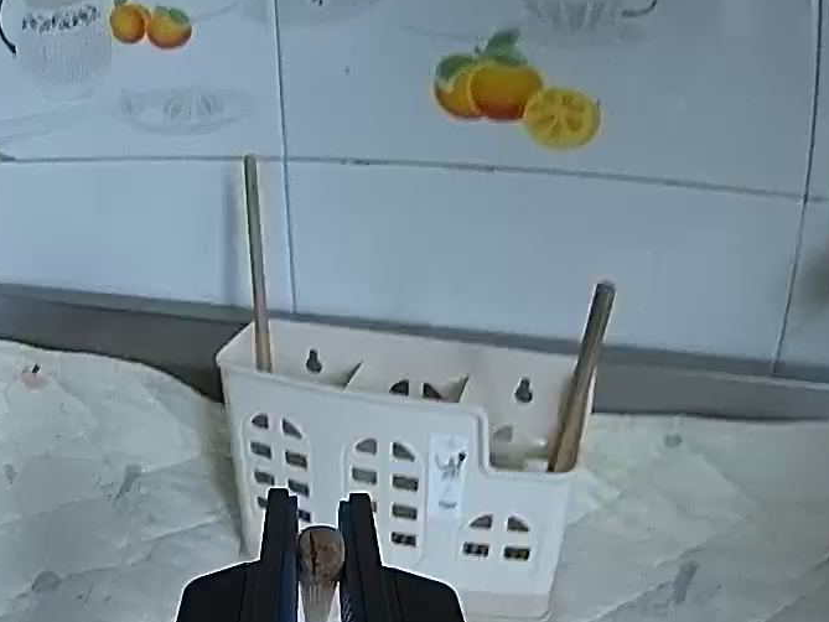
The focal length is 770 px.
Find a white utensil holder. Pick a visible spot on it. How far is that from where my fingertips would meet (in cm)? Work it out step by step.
Where the fingertips would meet: at (314, 533), depth ~ 12.9 cm
White utensil holder: at (436, 429), depth ~ 36.2 cm
Ahead = object depth - fingertip depth = 36.2 - 12.9 = 23.3 cm
Right of the fingertips ~ 6.1 cm
Down from the fingertips ~ 1.4 cm
Total distance = sqrt(ahead**2 + right**2 + down**2) = sqrt(23.3**2 + 6.1**2 + 1.4**2) = 24.1 cm
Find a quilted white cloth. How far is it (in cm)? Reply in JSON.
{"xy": [767, 574], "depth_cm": 40.0}
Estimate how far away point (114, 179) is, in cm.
54.4
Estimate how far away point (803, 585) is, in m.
0.384
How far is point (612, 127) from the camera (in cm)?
41.0
